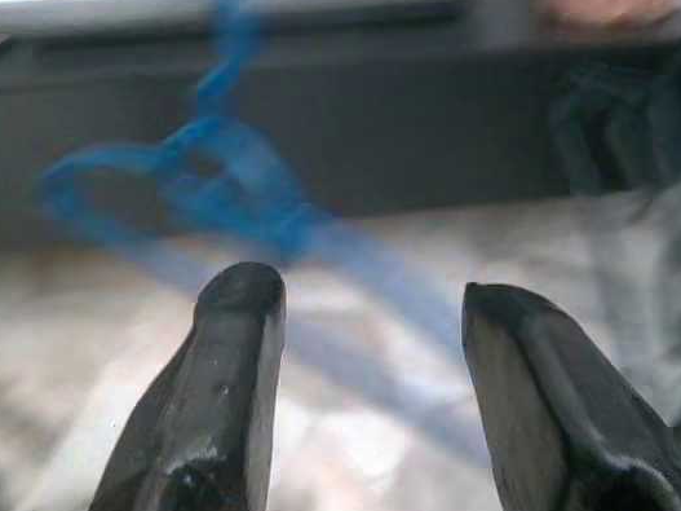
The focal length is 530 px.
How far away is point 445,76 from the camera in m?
0.879

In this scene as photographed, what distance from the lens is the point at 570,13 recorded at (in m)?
1.038

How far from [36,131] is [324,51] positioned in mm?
503

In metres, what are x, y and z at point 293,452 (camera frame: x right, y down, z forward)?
(-0.083, 0.347, 0.930)

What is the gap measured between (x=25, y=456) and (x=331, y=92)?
820mm

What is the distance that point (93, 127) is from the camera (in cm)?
85.5

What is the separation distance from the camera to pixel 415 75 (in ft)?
2.852

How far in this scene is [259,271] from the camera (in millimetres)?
97

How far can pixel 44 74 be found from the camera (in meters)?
0.817

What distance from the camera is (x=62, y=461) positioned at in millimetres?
893

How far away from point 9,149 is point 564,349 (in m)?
1.005

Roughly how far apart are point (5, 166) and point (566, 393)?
1026mm

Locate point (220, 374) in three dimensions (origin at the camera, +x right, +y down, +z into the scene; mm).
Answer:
(-15, 15, 64)

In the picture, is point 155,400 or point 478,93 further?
point 478,93

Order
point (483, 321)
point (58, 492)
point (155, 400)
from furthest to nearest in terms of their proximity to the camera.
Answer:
point (58, 492) → point (483, 321) → point (155, 400)

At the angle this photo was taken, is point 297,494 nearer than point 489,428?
No

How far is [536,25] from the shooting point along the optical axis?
3.317 feet

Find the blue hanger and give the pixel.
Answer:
(204,184)
